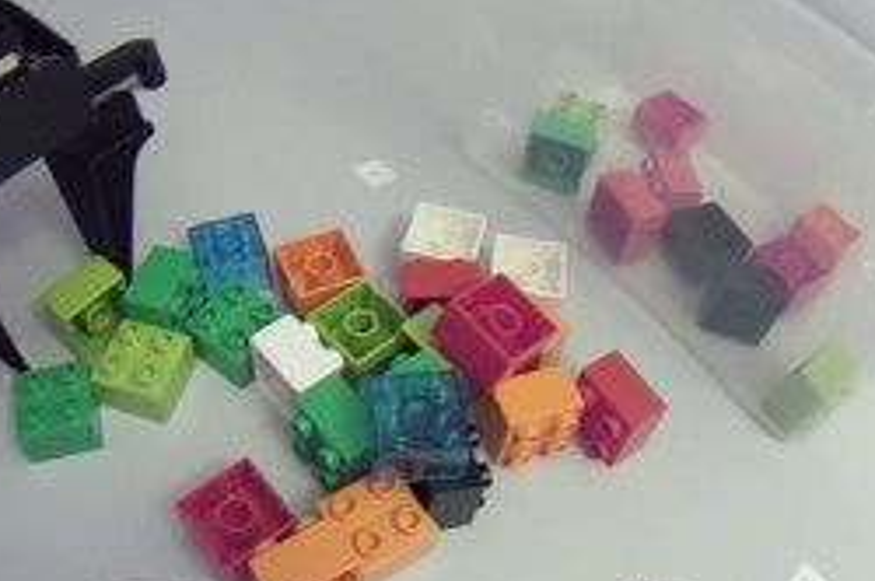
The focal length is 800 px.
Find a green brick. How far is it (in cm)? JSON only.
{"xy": [141, 376], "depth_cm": 29.5}
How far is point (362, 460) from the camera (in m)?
0.278
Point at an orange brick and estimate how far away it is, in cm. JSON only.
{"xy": [530, 411], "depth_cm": 28.5}
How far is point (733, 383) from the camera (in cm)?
32.9
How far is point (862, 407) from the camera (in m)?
0.341
